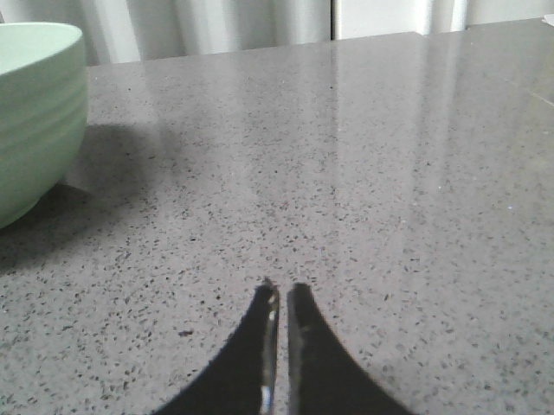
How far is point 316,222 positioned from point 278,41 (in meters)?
0.47

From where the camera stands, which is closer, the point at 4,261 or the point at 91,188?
the point at 4,261

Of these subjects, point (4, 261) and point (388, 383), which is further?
point (4, 261)

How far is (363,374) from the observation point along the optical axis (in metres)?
0.07

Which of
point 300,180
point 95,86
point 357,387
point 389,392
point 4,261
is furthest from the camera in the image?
point 95,86

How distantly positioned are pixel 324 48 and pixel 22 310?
19.44 inches

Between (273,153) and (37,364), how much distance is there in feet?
0.67

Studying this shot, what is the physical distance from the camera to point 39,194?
0.25 meters

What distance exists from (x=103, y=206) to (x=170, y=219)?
0.167 feet

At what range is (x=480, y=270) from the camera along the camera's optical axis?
0.659ft

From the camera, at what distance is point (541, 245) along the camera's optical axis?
0.696 feet

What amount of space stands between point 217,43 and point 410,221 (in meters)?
0.47

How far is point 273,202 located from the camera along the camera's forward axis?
263 millimetres

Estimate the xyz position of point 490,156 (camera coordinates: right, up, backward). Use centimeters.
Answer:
(14.4, 2.9, -29.3)

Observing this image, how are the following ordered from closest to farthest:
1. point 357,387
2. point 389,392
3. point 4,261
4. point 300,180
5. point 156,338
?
point 357,387 → point 389,392 → point 156,338 → point 4,261 → point 300,180

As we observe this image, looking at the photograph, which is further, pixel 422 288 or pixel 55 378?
pixel 422 288

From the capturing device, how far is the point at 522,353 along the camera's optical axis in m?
0.16

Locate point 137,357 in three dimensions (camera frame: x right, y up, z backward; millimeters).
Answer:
(-58, -64, -172)

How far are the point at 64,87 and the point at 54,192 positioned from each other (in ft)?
0.31

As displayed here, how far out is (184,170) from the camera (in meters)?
0.31

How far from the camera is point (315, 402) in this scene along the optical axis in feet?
0.21

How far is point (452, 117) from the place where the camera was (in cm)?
35.4

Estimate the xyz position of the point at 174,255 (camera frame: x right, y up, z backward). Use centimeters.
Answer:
(-5.7, -3.0, -22.7)
